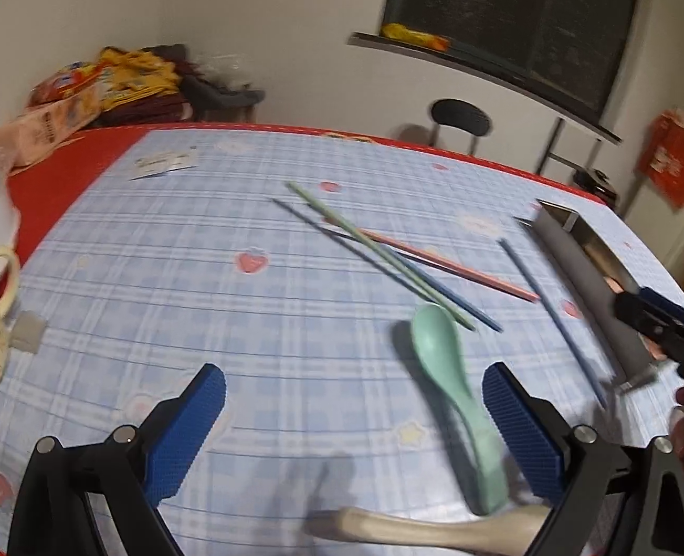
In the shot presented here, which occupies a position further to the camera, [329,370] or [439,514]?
[329,370]

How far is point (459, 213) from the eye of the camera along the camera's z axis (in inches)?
15.15

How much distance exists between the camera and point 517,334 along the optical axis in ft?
0.809

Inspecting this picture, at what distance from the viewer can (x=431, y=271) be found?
0.290 m

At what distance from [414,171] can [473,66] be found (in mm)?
1002

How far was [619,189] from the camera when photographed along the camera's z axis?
1469 mm

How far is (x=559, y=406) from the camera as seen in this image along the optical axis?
0.641 ft

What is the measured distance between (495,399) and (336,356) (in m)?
0.126

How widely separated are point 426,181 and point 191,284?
349 mm

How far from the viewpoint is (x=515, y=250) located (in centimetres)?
34.8

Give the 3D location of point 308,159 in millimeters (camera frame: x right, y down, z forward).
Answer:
(-47, -163, 426)

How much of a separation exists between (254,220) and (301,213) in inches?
1.94

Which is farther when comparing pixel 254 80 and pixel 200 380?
pixel 254 80

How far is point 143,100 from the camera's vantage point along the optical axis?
54.6 centimetres

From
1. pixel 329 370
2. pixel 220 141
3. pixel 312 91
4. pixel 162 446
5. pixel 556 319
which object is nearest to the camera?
pixel 162 446

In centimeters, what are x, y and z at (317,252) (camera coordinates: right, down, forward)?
(-2.1, -2.2, 28.1)

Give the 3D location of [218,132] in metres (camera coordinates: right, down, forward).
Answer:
(-0.205, -0.240, 0.468)

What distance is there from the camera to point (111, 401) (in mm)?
149

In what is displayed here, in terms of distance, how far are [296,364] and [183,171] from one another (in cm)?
29.8

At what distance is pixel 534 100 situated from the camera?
1134 mm

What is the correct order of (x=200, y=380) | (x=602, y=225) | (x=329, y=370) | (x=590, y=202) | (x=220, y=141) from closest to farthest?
(x=200, y=380) < (x=329, y=370) < (x=220, y=141) < (x=602, y=225) < (x=590, y=202)

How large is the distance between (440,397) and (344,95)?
1.212 meters

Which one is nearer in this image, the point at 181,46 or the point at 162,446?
the point at 162,446
